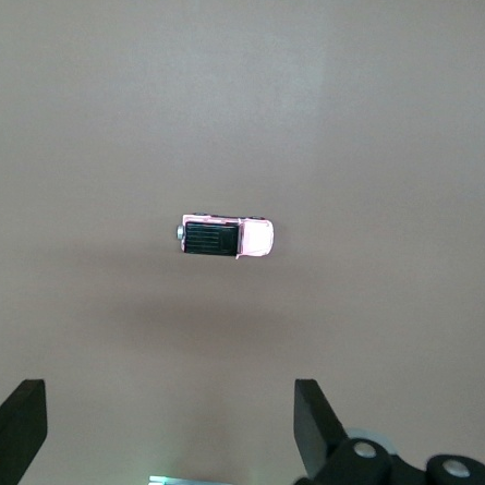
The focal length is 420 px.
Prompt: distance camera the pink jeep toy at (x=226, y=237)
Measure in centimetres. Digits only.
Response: 57.2

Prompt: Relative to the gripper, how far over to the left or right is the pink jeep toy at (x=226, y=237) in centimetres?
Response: right: 4.7

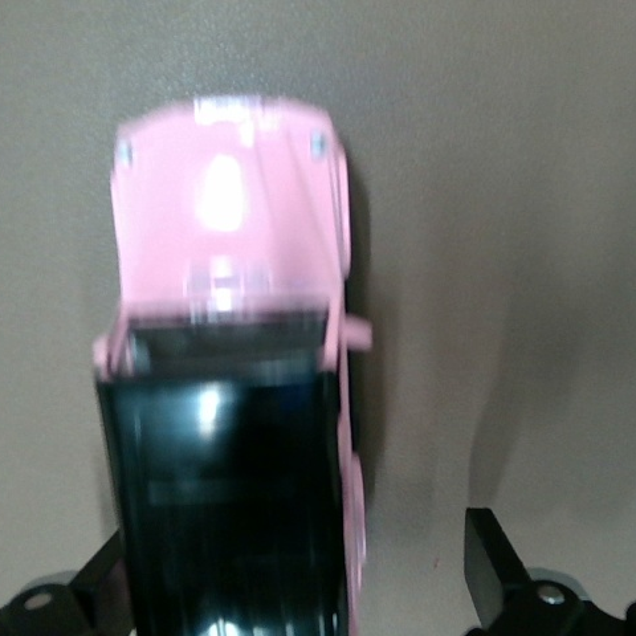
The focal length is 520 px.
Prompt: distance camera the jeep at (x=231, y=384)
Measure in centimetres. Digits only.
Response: 9.7

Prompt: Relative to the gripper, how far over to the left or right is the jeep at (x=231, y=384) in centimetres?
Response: left: 1.1

